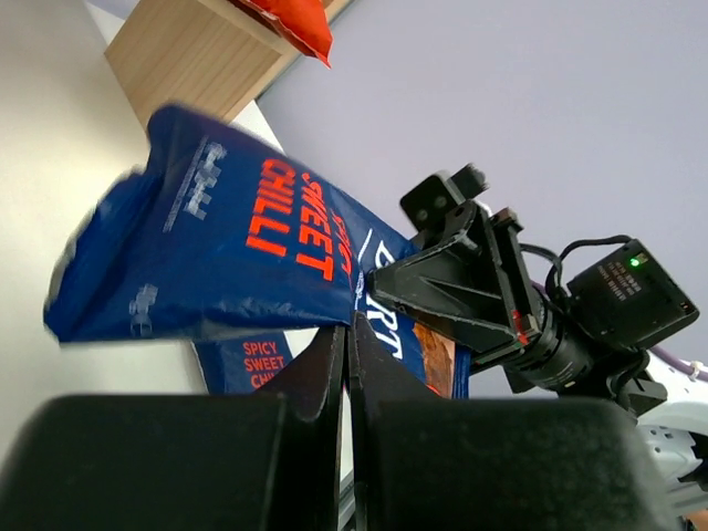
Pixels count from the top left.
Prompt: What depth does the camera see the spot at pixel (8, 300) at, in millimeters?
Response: 297 millimeters

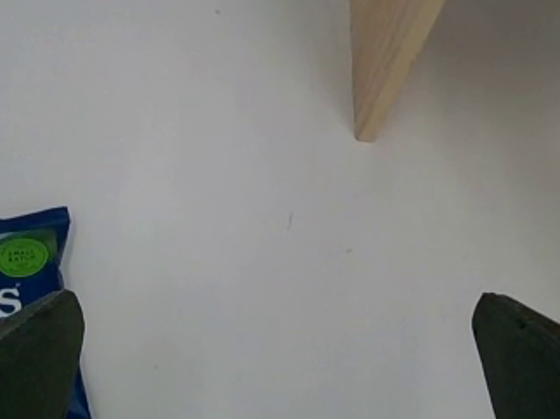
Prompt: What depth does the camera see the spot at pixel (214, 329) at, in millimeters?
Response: 429 millimeters

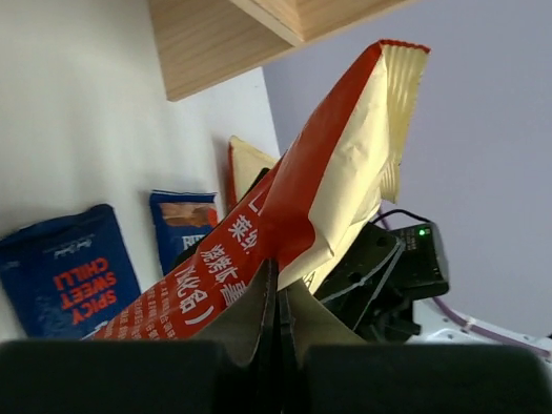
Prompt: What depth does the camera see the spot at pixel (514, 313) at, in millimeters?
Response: 757 millimeters

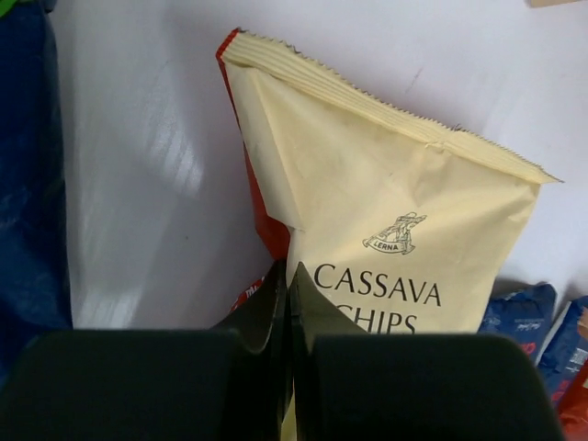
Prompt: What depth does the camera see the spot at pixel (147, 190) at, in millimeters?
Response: 136 millimeters

